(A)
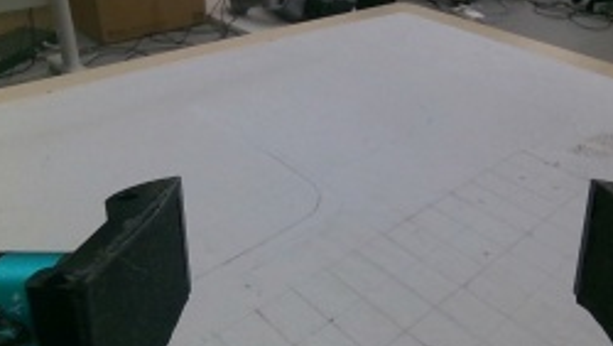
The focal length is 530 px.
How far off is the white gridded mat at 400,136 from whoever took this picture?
about 13.9 inches
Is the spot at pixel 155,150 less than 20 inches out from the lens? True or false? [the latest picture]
true
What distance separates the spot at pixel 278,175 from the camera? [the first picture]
about 12.0 inches
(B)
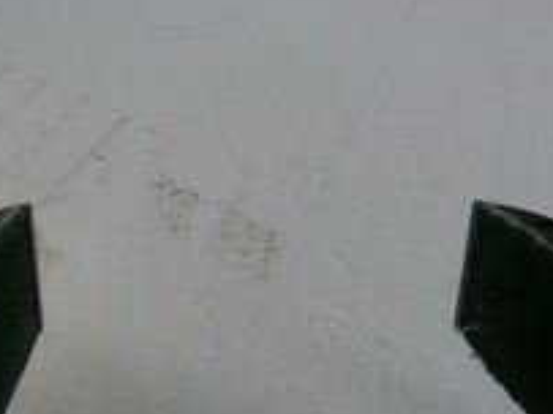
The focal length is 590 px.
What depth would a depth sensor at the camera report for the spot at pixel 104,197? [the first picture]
about 11.0 inches
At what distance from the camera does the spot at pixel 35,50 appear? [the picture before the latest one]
about 80.5 inches
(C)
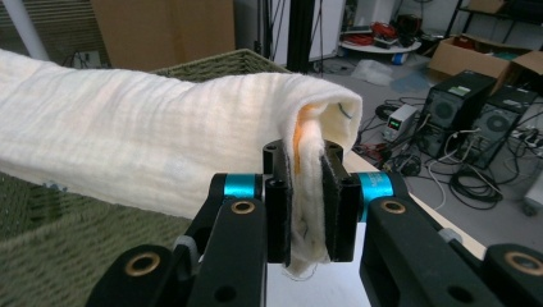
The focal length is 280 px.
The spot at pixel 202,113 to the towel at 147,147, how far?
about 1.4 inches
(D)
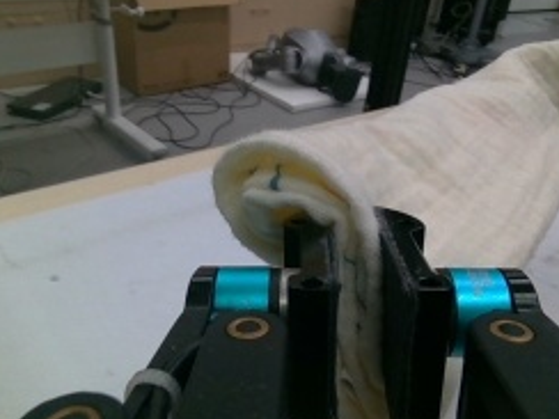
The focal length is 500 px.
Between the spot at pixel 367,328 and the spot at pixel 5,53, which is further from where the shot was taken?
the spot at pixel 5,53
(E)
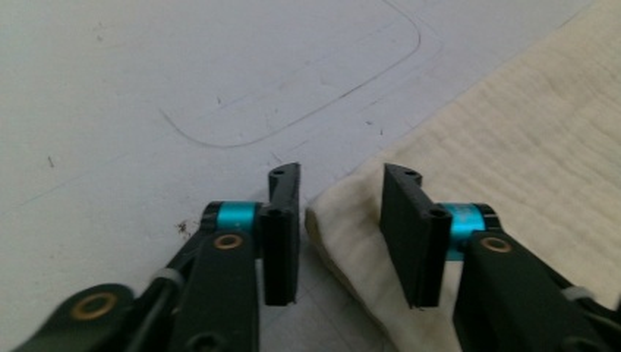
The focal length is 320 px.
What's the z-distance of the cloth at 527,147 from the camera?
about 5.4 inches
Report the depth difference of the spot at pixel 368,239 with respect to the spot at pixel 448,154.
about -1.6 inches
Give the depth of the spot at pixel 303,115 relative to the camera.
about 5.4 inches
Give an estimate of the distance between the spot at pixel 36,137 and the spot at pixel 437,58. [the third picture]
about 102.4 inches
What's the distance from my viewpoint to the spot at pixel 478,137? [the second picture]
about 9.5 inches
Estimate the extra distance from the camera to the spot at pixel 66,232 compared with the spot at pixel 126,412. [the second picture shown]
about 1.3 inches
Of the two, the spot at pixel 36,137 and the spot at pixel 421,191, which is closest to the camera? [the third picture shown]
the spot at pixel 36,137
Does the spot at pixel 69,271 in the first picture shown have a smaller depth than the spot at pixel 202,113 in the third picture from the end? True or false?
true
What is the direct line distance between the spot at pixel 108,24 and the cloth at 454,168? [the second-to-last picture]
about 73.3 inches
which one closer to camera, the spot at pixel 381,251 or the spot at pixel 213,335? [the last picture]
the spot at pixel 213,335
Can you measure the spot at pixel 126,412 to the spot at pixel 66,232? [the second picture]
about 2.4 inches
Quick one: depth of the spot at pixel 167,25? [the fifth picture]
about 6.3 inches
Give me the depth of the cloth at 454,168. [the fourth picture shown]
about 7.1 inches
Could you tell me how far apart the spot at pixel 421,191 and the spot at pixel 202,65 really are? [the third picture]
about 48.1 inches
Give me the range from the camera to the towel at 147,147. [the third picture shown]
about 5.4 inches
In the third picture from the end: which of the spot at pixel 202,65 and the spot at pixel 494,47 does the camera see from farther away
the spot at pixel 494,47
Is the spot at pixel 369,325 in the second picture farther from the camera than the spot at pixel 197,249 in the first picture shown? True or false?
false
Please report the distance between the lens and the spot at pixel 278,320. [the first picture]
about 8.4 inches
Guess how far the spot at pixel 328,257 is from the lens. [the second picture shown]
about 7.4 inches
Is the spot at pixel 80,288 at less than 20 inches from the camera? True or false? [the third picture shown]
true
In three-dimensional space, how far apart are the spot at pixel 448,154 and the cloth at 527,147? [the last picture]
about 1.5 inches
